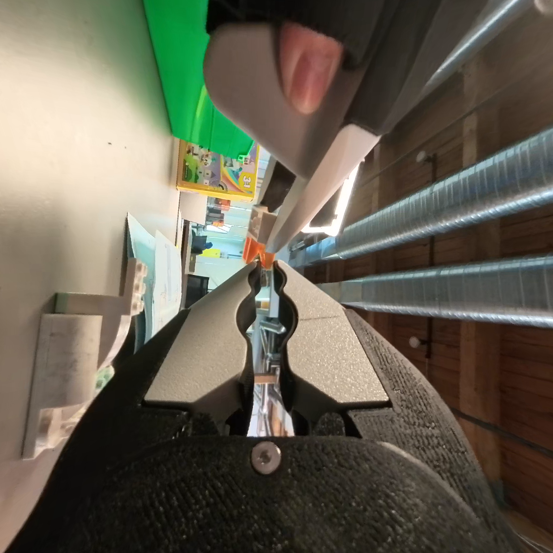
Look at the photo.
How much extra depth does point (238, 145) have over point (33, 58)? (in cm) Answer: 24.7 cm.
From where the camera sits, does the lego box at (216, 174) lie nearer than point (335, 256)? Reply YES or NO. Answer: YES.
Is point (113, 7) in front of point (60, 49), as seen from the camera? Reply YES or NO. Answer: NO.
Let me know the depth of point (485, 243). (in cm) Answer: 235.0 cm.
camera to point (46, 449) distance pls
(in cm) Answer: 8.2 cm.
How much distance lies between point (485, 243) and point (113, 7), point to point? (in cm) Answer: 299.0 cm.
